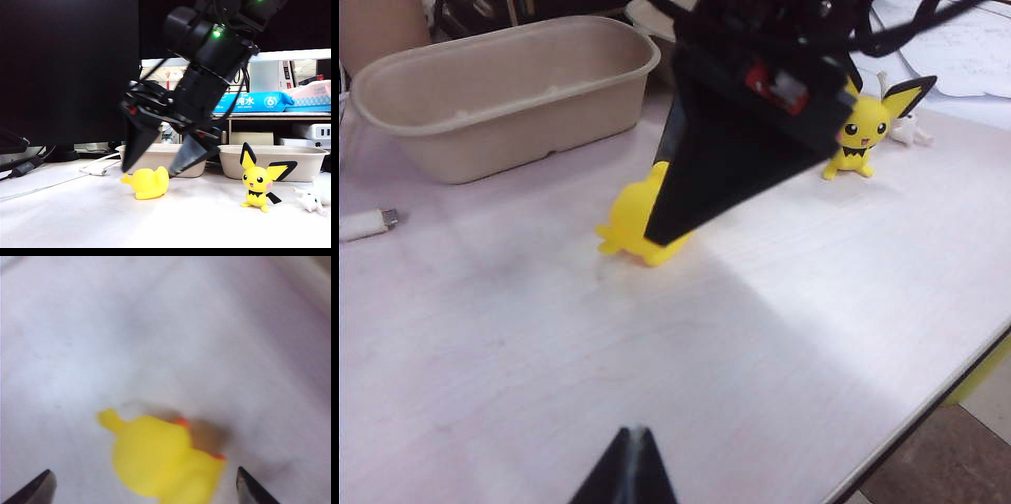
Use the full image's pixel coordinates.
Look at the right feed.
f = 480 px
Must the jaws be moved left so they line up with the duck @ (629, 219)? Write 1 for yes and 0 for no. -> 1
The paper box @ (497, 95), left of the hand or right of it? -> Left.
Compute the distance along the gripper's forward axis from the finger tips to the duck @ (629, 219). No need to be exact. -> The duck @ (629, 219) is 14 cm ahead.
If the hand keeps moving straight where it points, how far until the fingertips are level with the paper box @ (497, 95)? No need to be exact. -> Around 30 cm to go.
